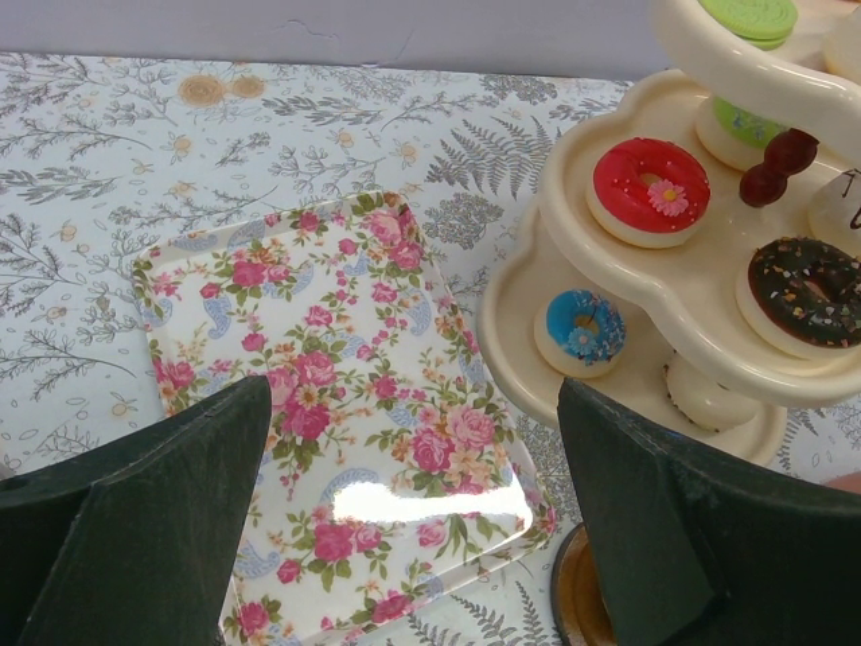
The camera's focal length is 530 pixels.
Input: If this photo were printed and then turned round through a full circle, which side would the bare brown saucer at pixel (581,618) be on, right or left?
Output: Right.
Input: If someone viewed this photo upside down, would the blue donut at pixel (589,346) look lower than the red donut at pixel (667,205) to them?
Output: No.
